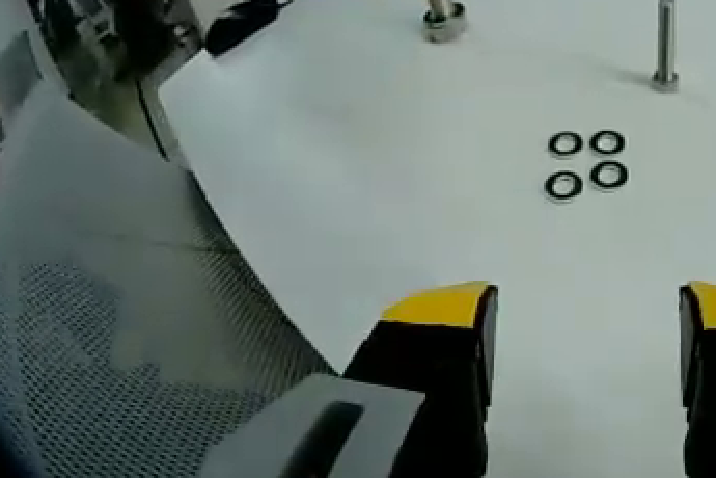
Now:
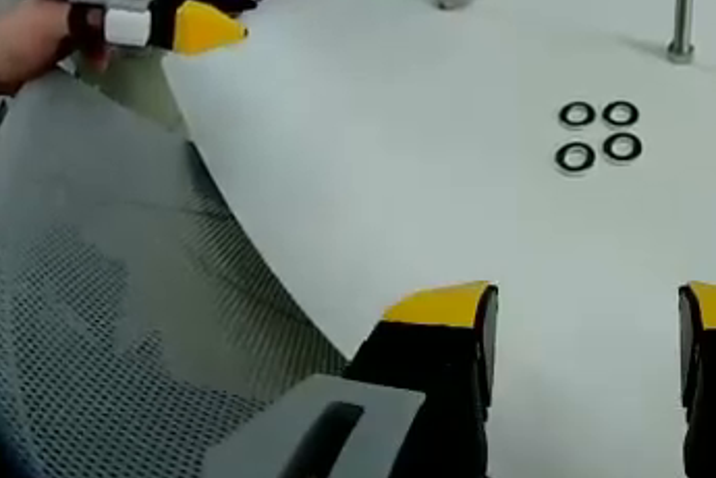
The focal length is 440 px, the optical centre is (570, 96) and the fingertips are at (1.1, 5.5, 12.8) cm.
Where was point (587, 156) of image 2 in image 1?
[575, 184]
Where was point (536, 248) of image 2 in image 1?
[527, 270]
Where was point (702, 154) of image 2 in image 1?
[687, 179]
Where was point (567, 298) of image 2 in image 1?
[559, 318]
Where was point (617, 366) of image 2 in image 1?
[614, 374]
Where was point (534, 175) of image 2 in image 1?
[522, 203]
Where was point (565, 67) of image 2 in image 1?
[553, 97]
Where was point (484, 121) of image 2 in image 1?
[475, 151]
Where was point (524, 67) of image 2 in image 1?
[512, 98]
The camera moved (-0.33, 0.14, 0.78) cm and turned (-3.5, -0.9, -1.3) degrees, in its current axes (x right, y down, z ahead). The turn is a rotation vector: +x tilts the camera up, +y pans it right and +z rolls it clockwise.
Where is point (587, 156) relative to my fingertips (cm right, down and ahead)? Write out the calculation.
Same point in image 1: (575, 184)
Lens distortion: small
Corrected for the turn = (575, 184) rotated by (3.5, 0.9, 1.3) degrees = (580, 157)
Shift in x = 580 − 587 = -7 px, too small to triangulate
Depth ≈ 21.4 cm
Right of the camera = (x − centre x) × depth / focal length = (587 − 570) × 21.4 / 440 = 0.8 cm
Down from the camera = (y − centre y) × depth / focal length = (156 − 96) × 21.4 / 440 = 2.9 cm
From the fingertips = (right, down, depth) − fingertips = (0.8, 2.9, 21.4) − (1.1, 5.5, 12.8) = (-0.3, -2.6, 8.6) cm
Would closing now pinch that exact spot? no
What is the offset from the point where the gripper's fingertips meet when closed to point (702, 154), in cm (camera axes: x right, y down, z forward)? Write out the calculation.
Same point in image 1: (687, 179)
Lens distortion: too large to triangulate
Depth ≈ 20.8 cm
Right of the camera ≈ 6.5 cm
Down from the camera ≈ 2.9 cm
From the fingertips = (right, down, depth) − fingertips = (6.5, 2.9, 20.8) − (1.1, 5.5, 12.8) = (5.4, -2.6, 8.0) cm
Would closing now pinch that exact spot? no
